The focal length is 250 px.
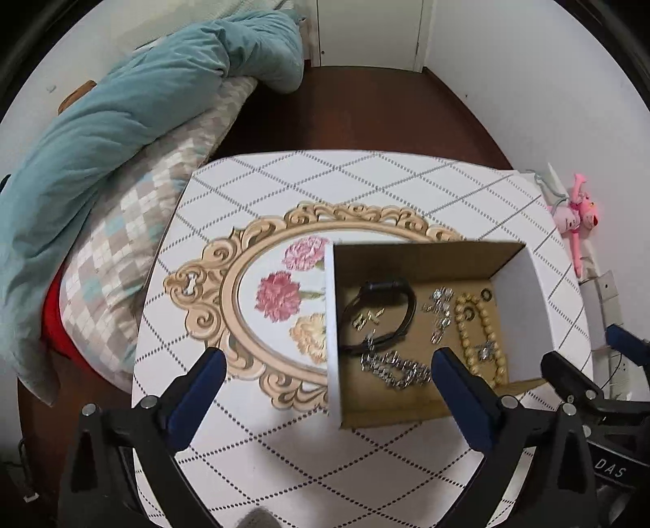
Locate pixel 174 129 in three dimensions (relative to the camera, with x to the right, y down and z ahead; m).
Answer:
(-0.287, -0.276, 0.342)

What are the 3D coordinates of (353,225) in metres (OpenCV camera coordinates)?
(0.027, -0.054, 0.259)

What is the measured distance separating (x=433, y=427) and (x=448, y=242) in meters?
0.156

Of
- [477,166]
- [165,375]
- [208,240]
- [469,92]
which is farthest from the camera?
[469,92]

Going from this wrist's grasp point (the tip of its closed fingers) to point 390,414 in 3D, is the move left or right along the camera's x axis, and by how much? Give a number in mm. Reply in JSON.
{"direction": "right", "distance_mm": 44}

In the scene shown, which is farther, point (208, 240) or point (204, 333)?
point (208, 240)

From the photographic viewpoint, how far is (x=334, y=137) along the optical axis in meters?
1.015

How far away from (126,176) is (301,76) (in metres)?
1.120

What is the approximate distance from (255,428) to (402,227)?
0.804 ft

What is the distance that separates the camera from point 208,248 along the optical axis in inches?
9.96

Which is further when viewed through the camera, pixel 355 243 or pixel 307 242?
pixel 307 242

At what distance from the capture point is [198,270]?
9.54 inches

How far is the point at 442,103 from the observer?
1.228 metres

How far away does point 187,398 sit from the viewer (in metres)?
0.071

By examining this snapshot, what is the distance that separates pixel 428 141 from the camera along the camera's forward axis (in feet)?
3.337

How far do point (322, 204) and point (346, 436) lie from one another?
0.236 m

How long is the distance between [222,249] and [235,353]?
0.374ft

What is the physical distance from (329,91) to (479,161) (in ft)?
3.241

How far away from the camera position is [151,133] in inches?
10.79

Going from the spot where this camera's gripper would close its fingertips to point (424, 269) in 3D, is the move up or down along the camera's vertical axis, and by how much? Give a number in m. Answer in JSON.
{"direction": "up", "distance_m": 0.040}

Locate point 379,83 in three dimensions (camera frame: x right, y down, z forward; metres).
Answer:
(0.365, -1.348, 1.331)

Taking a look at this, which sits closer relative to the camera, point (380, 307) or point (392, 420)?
point (392, 420)

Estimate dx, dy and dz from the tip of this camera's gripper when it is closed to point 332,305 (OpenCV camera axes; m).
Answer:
(0.004, -0.017, 0.019)

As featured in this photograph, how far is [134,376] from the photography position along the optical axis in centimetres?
19.2

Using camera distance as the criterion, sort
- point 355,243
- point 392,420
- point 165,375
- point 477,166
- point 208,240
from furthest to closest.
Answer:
point 477,166 → point 208,240 → point 165,375 → point 355,243 → point 392,420

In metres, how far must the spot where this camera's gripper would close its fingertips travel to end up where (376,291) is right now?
0.080

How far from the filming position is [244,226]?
0.864 ft
